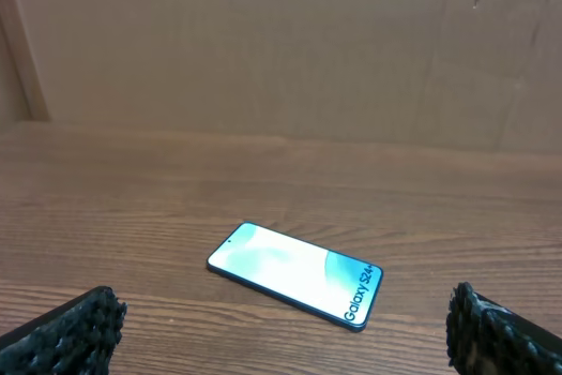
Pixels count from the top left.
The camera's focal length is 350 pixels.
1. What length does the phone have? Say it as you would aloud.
sixteen centimetres
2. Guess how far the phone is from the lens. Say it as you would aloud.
thirty-one centimetres
